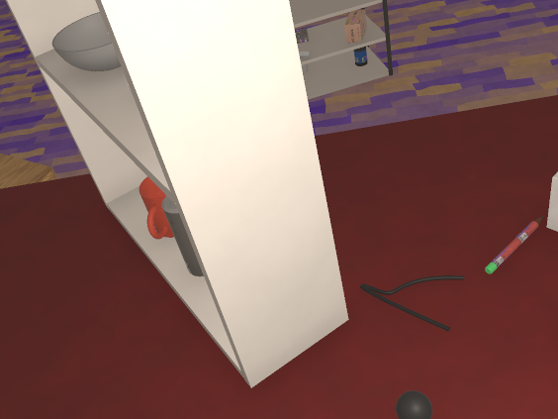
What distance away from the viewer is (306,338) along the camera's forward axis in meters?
0.776

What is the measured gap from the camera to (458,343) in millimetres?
751

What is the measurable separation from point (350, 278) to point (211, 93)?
0.421 metres

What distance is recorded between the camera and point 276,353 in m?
0.755

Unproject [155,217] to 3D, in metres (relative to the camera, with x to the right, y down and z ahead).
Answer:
(-0.196, 0.013, 0.965)

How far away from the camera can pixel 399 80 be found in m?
2.498

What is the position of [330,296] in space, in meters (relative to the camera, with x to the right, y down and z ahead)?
(0.065, 0.110, 0.766)

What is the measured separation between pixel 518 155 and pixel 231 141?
2.021 ft

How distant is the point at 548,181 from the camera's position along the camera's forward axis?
93.8 cm

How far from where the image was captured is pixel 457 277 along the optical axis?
2.700 ft

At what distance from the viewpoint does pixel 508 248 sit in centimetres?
83.8

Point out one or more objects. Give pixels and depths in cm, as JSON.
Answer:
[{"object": "ball", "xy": [414, 409], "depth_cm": 65.5}, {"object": "marker", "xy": [512, 247], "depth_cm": 83.9}]

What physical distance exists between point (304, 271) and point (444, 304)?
0.697ft

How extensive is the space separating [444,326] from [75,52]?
0.580 metres

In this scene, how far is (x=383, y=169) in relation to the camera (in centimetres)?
104.0
